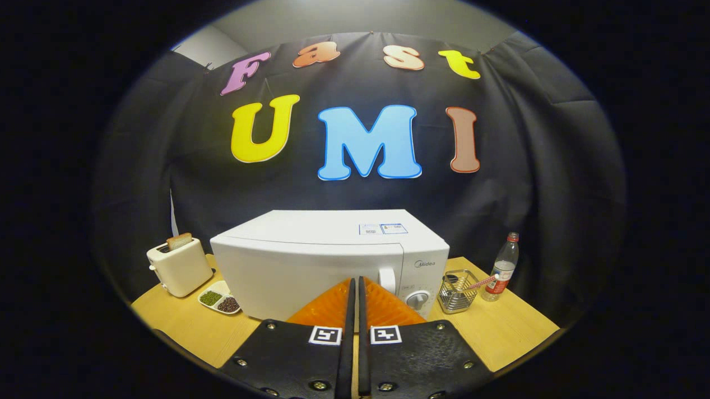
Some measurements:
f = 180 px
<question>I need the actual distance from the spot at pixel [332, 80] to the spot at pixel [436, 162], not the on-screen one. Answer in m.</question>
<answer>0.538 m</answer>
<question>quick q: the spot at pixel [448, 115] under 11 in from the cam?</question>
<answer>Nope.</answer>
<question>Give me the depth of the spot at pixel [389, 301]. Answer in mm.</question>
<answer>The camera is 102 mm from the spot at pixel [389, 301].</answer>
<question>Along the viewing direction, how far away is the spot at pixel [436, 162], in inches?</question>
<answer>It's about 22.7 in away.</answer>
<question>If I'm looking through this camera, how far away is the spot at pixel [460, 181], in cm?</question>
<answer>57.7 cm or so.</answer>
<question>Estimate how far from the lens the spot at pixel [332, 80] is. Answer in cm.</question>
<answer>Depth: 57.2 cm.</answer>
